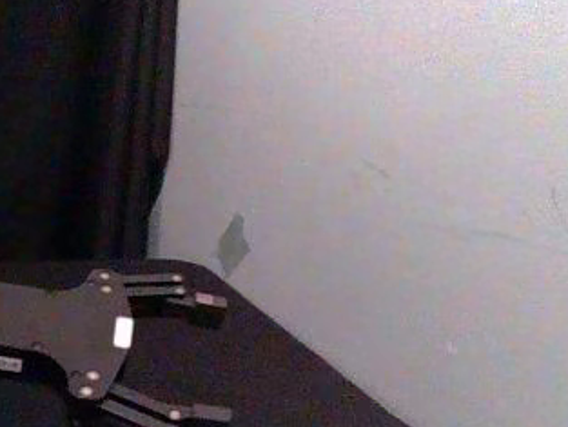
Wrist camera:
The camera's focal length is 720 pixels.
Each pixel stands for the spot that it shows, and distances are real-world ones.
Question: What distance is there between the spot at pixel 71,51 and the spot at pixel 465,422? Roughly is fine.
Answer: 662 millimetres

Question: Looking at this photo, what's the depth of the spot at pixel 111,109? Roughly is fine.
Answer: 934 millimetres

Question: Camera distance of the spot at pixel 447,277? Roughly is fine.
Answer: 557 millimetres

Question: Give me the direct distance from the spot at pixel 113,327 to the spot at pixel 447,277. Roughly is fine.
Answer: 295 millimetres

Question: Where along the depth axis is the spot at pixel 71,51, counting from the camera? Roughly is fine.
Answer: 916 millimetres

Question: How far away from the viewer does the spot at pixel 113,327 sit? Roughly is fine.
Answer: 343 millimetres

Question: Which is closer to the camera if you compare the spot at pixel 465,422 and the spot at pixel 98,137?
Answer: the spot at pixel 465,422

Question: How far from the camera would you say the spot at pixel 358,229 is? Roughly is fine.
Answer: 644 millimetres

